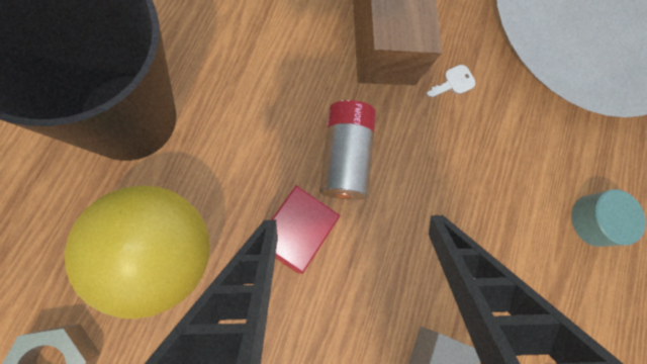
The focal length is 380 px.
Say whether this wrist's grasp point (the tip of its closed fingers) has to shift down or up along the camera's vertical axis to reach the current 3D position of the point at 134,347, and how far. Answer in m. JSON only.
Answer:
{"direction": "down", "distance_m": 0.087}

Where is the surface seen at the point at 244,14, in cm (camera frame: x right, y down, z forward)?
(-6.0, -12.7, 29.2)

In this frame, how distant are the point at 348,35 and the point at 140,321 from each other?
0.25m

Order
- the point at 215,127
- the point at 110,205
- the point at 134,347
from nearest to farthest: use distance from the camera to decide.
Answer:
the point at 110,205 → the point at 134,347 → the point at 215,127

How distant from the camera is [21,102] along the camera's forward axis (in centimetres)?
19.6

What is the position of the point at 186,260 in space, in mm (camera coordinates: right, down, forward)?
(-69, 39, 193)

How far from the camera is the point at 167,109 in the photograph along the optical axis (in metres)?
0.23

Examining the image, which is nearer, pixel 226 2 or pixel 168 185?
pixel 168 185

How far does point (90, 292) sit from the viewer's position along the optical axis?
0.18 m

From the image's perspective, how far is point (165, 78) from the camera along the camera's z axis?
201mm

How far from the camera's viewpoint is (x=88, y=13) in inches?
8.26

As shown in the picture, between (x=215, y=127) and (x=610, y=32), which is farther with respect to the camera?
(x=610, y=32)

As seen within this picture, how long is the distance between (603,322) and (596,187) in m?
0.10

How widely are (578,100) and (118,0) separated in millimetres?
327

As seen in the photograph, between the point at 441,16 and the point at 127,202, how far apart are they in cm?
27.6

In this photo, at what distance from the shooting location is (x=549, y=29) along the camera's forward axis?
12.91 inches

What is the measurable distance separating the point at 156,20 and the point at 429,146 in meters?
0.20

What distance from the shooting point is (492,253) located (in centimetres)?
28.0

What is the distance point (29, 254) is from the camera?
234mm

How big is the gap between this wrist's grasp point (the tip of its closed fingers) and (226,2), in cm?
24.7

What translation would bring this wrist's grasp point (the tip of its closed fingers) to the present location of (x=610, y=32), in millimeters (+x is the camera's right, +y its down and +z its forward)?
(244, -146, 224)

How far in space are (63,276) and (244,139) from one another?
5.52 inches

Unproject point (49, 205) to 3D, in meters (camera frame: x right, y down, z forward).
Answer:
(-0.172, 0.015, 0.242)

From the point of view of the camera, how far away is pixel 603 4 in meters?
0.34

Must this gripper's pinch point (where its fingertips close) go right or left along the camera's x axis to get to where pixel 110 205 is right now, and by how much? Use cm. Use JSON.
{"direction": "left", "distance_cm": 11.3}

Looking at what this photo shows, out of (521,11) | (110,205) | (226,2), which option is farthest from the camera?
(521,11)

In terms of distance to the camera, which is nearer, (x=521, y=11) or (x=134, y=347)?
(x=134, y=347)
